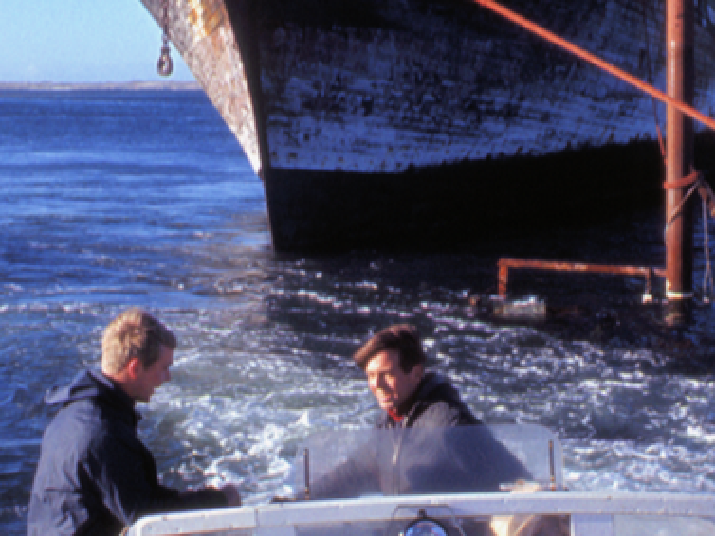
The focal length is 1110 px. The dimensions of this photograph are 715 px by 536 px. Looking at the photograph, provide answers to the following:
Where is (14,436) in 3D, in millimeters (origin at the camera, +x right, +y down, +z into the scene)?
(-2599, 1266, 8685)

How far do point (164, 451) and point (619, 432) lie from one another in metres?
3.44

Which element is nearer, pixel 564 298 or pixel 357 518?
pixel 357 518

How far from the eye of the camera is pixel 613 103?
20.2m

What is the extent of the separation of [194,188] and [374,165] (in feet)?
56.2

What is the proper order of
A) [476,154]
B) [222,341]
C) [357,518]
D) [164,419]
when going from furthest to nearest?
[476,154]
[222,341]
[164,419]
[357,518]

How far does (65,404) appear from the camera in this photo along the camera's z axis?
3.41 meters

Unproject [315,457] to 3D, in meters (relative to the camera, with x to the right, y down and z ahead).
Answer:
(-0.11, 0.53, 3.19)

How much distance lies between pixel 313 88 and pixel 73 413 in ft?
39.6

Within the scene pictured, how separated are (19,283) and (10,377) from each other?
556 centimetres

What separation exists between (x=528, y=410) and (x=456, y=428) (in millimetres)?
6155

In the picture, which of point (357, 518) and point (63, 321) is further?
point (63, 321)

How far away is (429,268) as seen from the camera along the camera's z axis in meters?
16.0

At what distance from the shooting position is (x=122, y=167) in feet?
133

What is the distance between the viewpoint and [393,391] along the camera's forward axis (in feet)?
12.2

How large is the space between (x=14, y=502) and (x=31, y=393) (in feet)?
9.11

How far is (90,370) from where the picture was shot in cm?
340

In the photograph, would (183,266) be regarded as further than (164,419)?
Yes

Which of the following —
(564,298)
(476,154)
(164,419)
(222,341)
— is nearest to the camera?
(164,419)

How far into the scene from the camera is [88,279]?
1621 centimetres

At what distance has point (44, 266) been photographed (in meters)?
17.4

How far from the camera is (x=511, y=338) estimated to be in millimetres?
11834

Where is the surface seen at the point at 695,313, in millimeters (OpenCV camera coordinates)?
(4049, 537, 13301)
